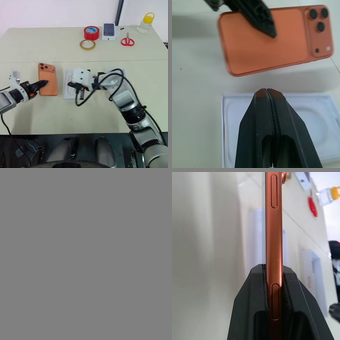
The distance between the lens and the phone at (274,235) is 75 mm.
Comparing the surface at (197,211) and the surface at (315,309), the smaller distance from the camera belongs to the surface at (315,309).
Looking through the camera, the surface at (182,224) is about 131 mm away.
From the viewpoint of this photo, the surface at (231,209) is 193 mm away.
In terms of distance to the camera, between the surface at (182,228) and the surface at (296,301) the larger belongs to the surface at (182,228).
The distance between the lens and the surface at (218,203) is 175 mm.
